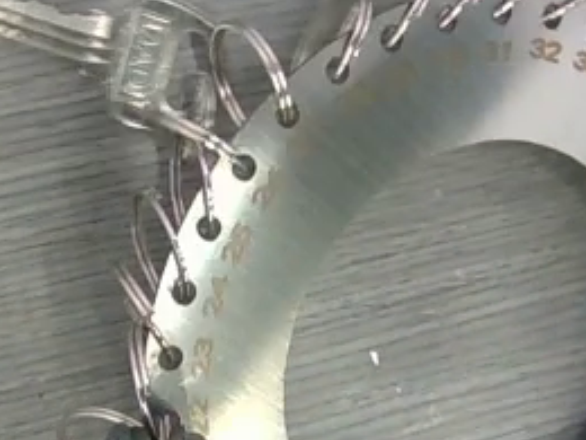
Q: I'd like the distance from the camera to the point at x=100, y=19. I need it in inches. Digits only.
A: 7
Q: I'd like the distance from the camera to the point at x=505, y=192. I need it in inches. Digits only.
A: 8
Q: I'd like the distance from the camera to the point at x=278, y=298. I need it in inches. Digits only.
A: 7
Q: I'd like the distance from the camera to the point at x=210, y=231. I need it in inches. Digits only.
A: 6
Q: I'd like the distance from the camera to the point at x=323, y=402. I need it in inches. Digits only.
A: 7
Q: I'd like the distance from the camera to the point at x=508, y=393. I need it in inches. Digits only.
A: 8
